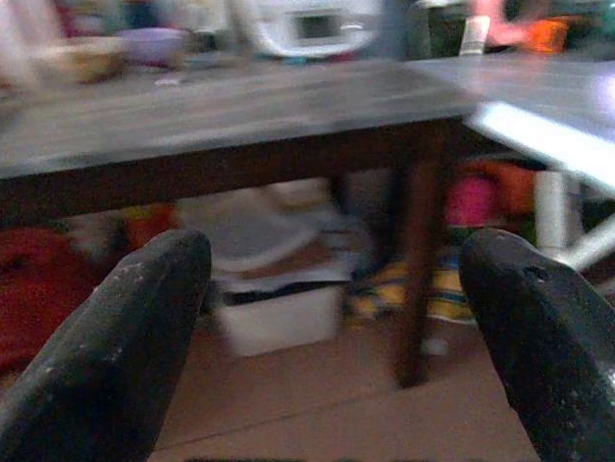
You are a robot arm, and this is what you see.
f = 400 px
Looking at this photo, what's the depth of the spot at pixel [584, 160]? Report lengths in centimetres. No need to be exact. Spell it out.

Forty-four centimetres

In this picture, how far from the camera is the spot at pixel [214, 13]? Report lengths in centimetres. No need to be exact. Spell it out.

Ninety-six centimetres

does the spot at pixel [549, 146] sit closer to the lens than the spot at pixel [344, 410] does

Yes

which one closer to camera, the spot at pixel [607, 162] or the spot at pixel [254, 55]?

The spot at pixel [607, 162]

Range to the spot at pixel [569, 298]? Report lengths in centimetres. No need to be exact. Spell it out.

Seven centimetres

